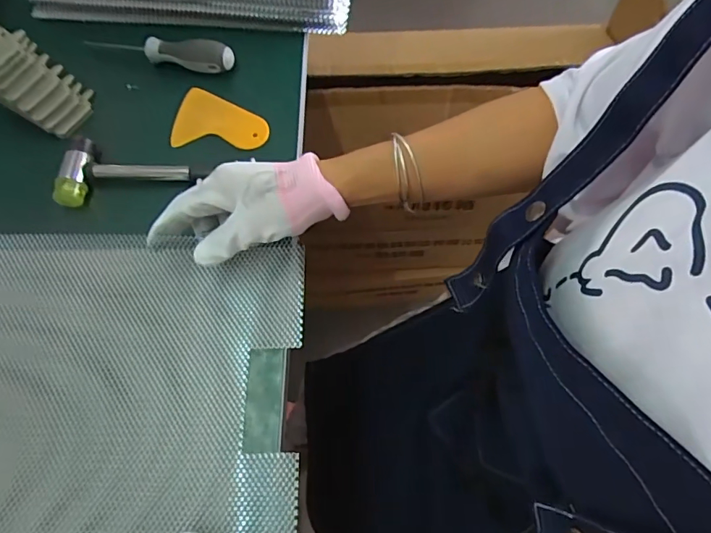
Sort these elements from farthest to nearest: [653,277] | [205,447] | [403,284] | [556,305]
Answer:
[403,284], [205,447], [556,305], [653,277]

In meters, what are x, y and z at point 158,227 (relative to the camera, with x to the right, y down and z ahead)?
(-0.148, -0.030, 0.352)

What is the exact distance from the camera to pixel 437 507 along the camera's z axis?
0.447 meters

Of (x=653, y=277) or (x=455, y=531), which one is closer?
(x=653, y=277)

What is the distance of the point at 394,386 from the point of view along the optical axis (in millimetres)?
519

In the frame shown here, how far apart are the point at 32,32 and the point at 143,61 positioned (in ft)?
0.471

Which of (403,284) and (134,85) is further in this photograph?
(403,284)

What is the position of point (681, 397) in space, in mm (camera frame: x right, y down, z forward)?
(133, 54, 192)

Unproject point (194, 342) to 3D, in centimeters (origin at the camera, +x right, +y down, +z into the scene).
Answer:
(-12.8, 6.1, 37.3)

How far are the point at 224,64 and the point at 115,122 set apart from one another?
11.9 centimetres

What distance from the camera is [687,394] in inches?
7.50

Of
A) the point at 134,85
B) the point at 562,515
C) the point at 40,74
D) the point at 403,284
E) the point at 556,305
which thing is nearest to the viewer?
the point at 562,515

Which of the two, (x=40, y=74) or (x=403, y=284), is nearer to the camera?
(x=40, y=74)

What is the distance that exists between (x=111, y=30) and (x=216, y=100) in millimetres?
143

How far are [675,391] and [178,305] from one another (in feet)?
1.076

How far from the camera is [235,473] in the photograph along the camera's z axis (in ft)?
1.101

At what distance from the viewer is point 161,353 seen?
36.7 cm

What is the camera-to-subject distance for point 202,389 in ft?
1.194

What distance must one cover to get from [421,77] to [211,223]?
16.46 inches

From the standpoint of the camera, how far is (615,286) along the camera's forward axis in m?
0.220

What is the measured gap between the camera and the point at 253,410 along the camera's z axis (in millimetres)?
352

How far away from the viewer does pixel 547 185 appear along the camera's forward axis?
11.22 inches

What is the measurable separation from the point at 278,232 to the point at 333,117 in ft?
0.916
